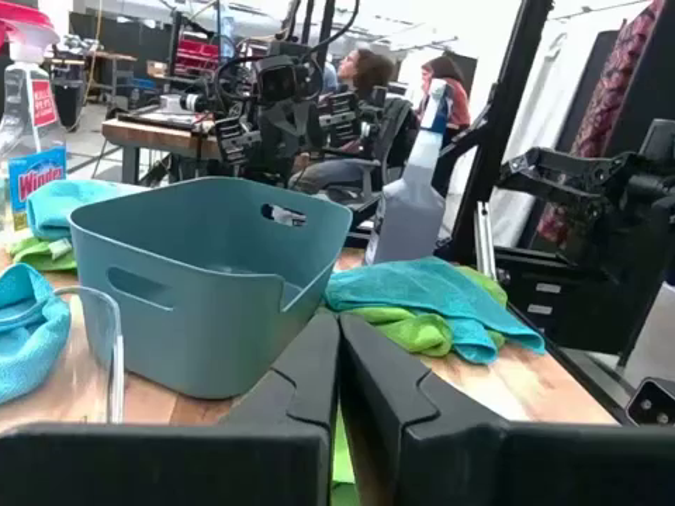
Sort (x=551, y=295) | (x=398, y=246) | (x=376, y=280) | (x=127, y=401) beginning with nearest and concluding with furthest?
(x=127, y=401) → (x=376, y=280) → (x=398, y=246) → (x=551, y=295)

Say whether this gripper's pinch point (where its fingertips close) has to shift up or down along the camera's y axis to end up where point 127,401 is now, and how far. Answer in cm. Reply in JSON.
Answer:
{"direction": "down", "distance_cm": 9.6}

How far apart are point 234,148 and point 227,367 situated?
318 mm

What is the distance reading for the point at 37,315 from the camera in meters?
0.376

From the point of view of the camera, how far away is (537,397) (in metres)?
0.471

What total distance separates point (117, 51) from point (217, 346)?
5.585m

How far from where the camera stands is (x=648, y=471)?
37 millimetres

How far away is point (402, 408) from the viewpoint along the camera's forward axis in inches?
2.53

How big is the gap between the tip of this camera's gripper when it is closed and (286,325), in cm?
27.4

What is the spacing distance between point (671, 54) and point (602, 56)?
4.297 feet

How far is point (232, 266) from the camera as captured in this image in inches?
24.38

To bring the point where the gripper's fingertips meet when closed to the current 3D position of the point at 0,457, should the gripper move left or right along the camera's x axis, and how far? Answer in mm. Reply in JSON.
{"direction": "left", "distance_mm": 26}

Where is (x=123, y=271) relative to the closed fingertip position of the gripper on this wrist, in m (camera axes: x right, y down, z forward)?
(-0.183, -0.004, 0.261)

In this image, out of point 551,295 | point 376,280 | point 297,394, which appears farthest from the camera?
point 551,295

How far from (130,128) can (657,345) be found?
313.2 centimetres

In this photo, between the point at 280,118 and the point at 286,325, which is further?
the point at 280,118

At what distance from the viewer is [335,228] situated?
0.558m

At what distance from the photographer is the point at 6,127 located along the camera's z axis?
0.505 metres

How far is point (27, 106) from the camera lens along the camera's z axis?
0.501 metres

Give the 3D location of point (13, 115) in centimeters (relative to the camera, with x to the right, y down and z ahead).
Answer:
(-38.1, -16.2, 50.3)

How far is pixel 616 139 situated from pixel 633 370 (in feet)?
4.015

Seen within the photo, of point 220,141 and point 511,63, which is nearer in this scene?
point 220,141

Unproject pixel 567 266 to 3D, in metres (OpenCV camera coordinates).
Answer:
(0.418, 0.025, 0.865)

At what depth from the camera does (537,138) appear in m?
3.592

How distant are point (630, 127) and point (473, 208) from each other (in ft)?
5.859

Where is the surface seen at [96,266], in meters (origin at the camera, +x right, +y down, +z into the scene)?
(-0.193, 0.011, 0.349)
